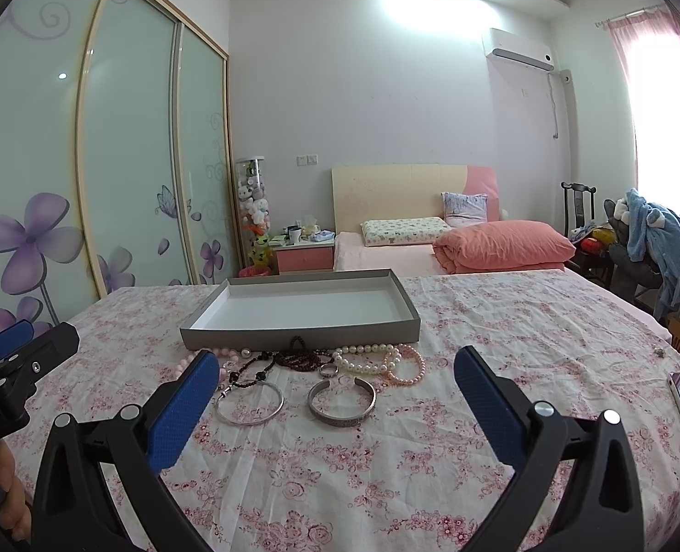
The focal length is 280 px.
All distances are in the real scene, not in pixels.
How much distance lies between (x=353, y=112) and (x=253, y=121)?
867 millimetres

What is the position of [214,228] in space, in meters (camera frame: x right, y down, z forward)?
(-0.951, -0.359, 1.972)

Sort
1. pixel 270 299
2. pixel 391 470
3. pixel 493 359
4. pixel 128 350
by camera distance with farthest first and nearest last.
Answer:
pixel 270 299 > pixel 128 350 > pixel 493 359 > pixel 391 470

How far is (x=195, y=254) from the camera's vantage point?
5.519ft

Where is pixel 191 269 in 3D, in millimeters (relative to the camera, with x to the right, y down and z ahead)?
(-946, -38, 1634)

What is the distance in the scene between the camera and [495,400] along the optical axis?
0.234 feet

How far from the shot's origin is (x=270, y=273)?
218.7 centimetres

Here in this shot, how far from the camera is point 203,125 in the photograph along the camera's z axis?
171.1cm

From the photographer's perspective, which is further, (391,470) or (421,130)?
(421,130)

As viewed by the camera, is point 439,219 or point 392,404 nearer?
point 392,404

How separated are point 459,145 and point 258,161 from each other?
175.8cm

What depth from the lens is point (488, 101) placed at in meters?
2.007

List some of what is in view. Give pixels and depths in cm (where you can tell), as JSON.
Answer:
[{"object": "small ring", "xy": [329, 371]}, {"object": "silver cuff", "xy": [342, 400], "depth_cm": 26.4}, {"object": "pink pearl bracelet", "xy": [404, 366]}, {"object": "thin silver bangle", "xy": [249, 405]}, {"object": "shallow grey tray", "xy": [303, 331], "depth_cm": 34.0}, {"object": "bed", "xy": [387, 260], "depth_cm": 165.7}]

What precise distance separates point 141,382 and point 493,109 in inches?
116.99

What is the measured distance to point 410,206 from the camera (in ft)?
7.475

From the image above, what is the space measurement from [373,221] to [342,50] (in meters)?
1.598

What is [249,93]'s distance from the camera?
2033mm

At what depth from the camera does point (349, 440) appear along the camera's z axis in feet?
0.709
